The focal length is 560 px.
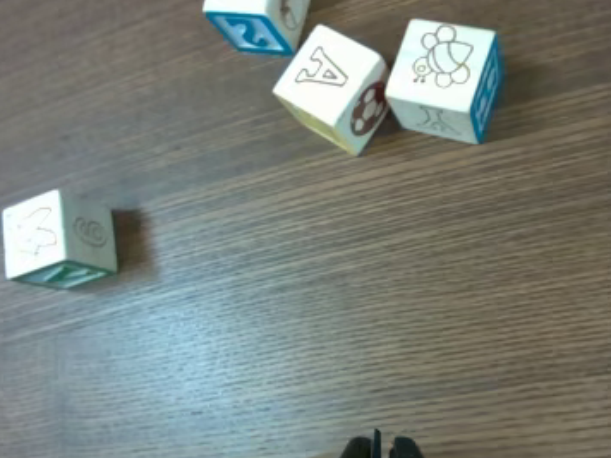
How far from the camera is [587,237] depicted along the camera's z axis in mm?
180

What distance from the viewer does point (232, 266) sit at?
233 mm

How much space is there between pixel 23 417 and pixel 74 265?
7.8 cm

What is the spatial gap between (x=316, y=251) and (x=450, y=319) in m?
0.059

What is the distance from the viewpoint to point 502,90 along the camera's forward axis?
0.205 metres

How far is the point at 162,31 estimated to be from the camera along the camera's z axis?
0.280 meters

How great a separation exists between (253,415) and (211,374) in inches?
0.96

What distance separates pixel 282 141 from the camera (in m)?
0.238

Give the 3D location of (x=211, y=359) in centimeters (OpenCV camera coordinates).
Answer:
(-3.6, 5.2, 22.6)

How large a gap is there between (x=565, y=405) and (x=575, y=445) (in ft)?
0.042

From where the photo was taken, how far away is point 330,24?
0.797ft

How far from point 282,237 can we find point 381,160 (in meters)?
0.050

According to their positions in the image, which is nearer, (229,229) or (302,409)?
(302,409)

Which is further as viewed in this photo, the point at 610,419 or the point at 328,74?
the point at 328,74

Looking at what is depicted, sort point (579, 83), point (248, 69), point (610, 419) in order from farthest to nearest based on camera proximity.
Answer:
point (248, 69) > point (579, 83) > point (610, 419)

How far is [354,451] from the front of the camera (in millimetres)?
83

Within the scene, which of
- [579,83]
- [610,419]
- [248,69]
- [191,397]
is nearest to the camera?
[610,419]

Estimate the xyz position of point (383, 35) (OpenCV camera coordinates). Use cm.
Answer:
(3.3, -8.0, 23.1)

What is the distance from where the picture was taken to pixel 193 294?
0.237m

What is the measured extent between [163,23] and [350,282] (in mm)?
161

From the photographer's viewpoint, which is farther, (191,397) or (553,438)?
(191,397)

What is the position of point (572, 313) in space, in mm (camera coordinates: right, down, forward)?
(90, 28, 176)

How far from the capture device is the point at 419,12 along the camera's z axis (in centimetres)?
22.8
